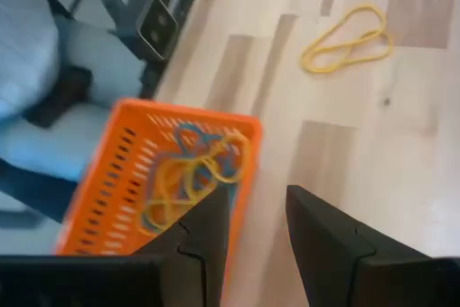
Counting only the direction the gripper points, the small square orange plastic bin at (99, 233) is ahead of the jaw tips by 3.2 inches.
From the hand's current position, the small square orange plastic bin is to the left.
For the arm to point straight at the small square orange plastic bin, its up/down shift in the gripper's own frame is 3.1 inches down.
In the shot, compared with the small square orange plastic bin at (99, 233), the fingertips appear higher.
